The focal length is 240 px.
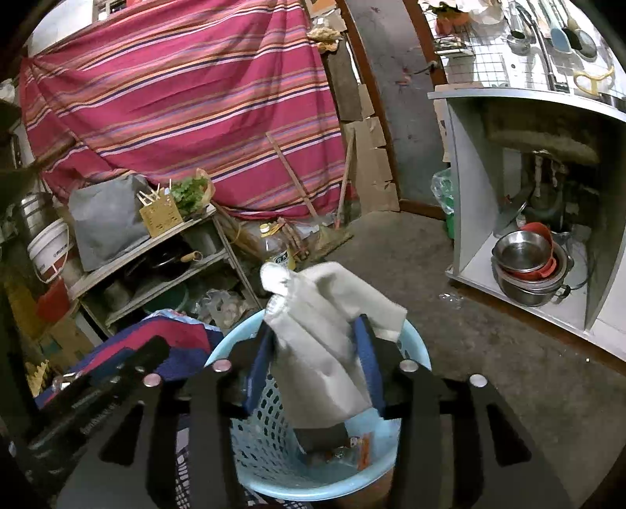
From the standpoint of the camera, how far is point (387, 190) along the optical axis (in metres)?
1.62

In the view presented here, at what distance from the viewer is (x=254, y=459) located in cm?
20.0

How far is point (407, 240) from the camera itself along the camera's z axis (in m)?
1.33

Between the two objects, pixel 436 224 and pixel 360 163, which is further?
pixel 360 163

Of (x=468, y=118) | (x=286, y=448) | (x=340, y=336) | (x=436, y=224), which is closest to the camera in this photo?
(x=340, y=336)

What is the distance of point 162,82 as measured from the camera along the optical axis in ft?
2.63

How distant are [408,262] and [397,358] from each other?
3.847 ft

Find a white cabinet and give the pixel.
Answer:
(548,196)

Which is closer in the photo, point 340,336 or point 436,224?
point 340,336

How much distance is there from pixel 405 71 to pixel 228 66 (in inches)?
39.08

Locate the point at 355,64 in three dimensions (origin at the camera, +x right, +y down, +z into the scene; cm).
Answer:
(27.3, -128.9, 121.3)

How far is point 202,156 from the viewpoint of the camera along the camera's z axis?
1.11 m

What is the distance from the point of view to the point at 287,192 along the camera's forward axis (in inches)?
55.75

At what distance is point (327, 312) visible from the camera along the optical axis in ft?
0.35

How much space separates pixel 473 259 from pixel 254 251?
3.466 feet

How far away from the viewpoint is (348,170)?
1588 mm

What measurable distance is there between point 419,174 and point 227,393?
1.59 meters

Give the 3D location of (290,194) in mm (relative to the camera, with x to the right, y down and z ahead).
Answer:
(-145, -386, 1425)
